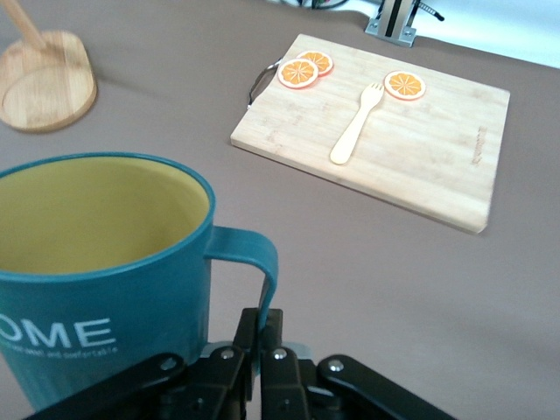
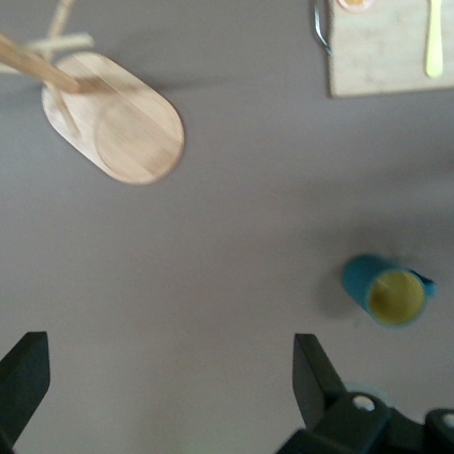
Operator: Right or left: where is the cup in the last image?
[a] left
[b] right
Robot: b
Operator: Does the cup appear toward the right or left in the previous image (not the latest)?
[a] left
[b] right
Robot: a
